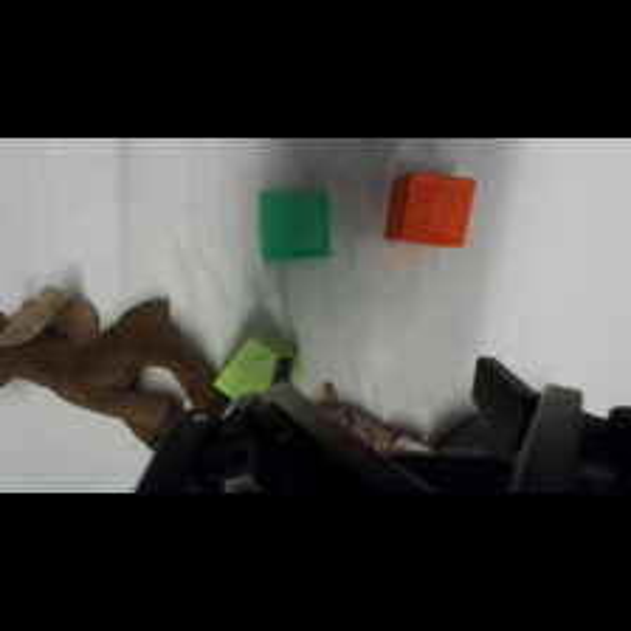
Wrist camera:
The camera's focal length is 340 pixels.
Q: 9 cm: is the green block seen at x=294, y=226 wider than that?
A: Nope
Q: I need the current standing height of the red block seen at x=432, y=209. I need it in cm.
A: It's 5.5 cm tall.
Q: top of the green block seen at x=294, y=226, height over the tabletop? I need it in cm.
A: Its top is 5.2 cm up.
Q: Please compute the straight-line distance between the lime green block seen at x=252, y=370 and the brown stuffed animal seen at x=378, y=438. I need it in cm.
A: Roughly 16.1 cm.
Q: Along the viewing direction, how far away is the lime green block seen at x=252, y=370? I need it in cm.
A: About 29.6 cm.
